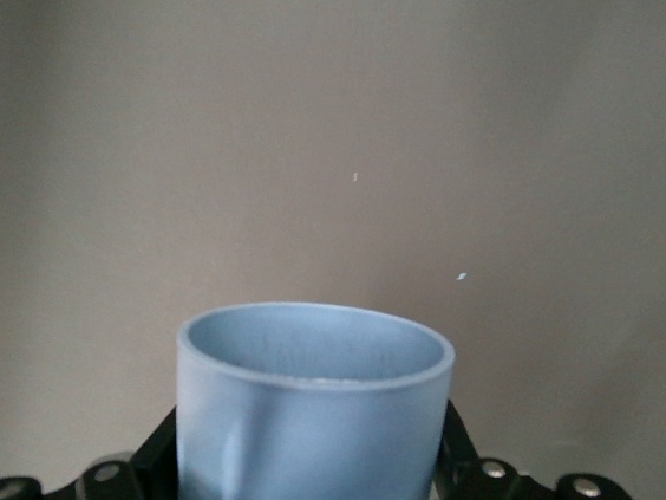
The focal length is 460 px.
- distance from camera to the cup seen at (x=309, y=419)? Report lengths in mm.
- About 125 millimeters.
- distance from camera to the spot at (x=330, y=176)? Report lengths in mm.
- About 448 millimeters.
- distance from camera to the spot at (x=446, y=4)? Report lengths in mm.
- About 394 millimeters.
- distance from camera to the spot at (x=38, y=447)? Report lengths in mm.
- About 573 millimeters.
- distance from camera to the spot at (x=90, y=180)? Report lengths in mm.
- About 454 millimeters.
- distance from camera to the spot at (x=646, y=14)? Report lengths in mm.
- About 394 millimeters.
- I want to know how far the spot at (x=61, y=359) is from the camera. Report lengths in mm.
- About 526 millimeters.
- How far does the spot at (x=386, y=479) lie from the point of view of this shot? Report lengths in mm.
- About 143 millimeters.
